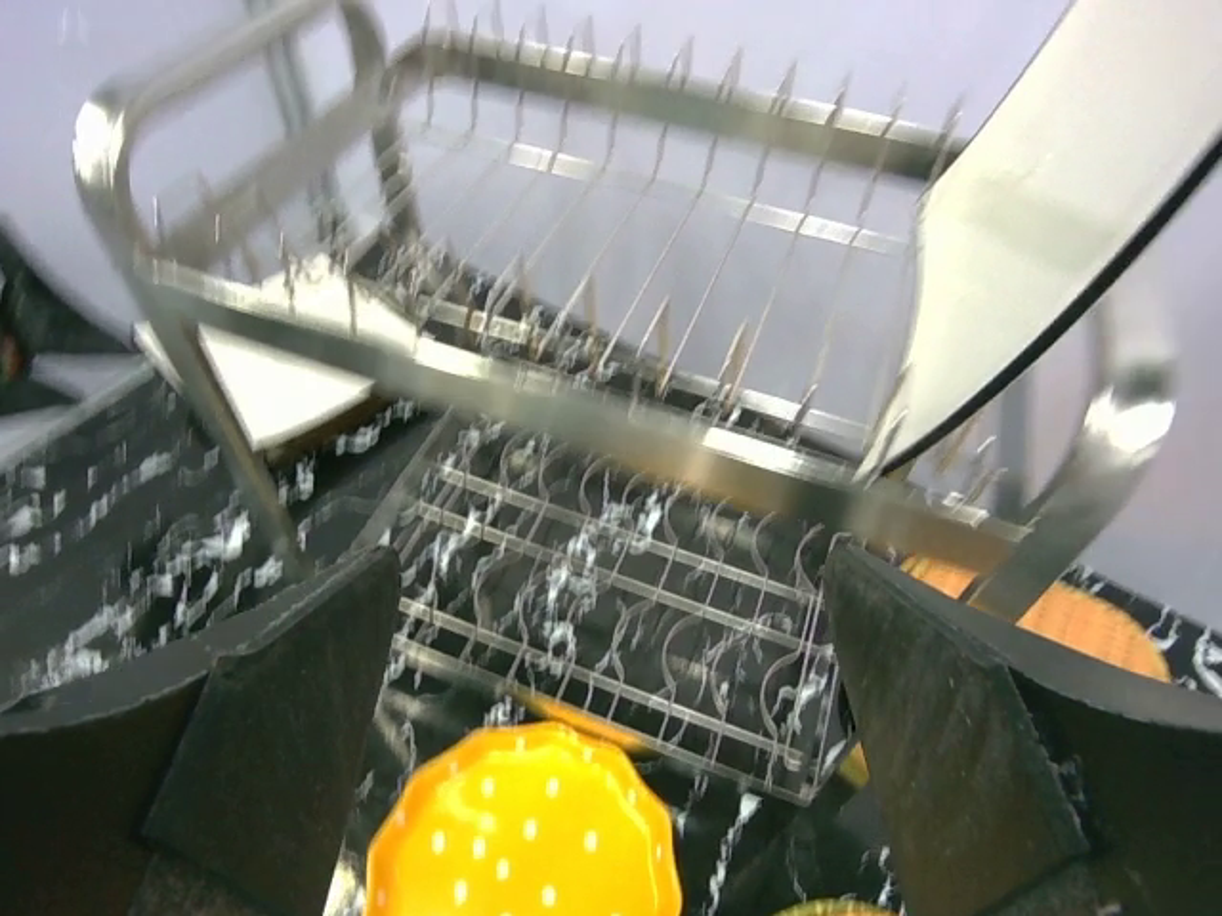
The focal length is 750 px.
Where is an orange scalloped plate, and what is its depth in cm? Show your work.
Position in the image: (531, 819)
Edges: (388, 819), (669, 819)
Apparent span = 669 - 388 = 281 px
True span: about 18.4 cm
Distance = focal length * true span / apparent span = 750 * 18.4 / 281 = 49.1 cm
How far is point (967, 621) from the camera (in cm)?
10.0
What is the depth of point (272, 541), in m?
0.48
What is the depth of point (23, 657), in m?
0.58
